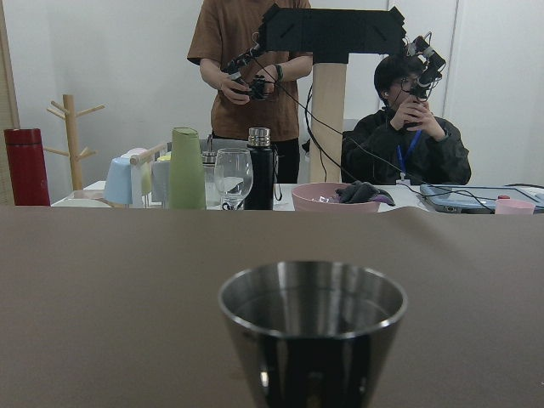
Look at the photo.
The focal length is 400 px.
Q: Give me the difference in range between the spot at column 99, row 30 and the spot at column 148, row 282, the first being farther. (in m) Round it. Format: JSON
A: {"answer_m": 1.90}
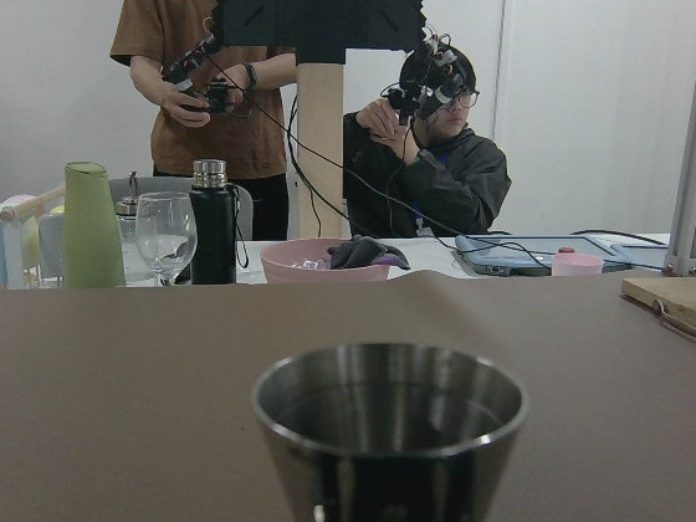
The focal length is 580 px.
Q: Give me the difference in range between the spot at column 629, row 97 and the spot at column 123, row 269, the first being farther. (in m) Round it. Format: JSON
A: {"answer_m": 2.06}
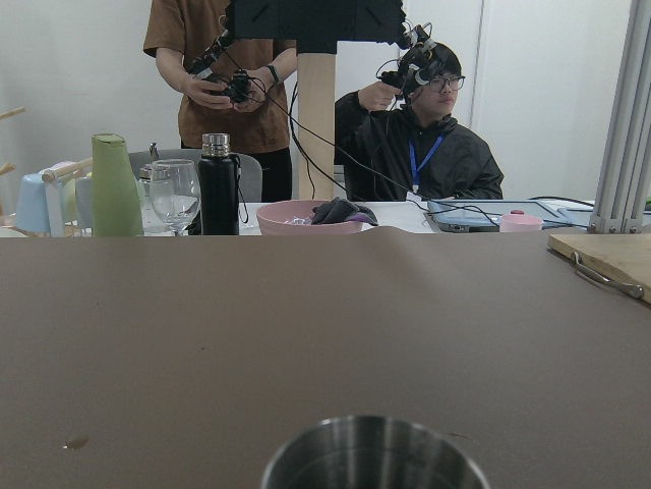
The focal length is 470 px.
Q: Give me the difference in range between the spot at column 263, row 240 and the spot at column 4, row 303, the first being farther. (in m) Round it. Format: JSON
A: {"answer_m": 0.20}
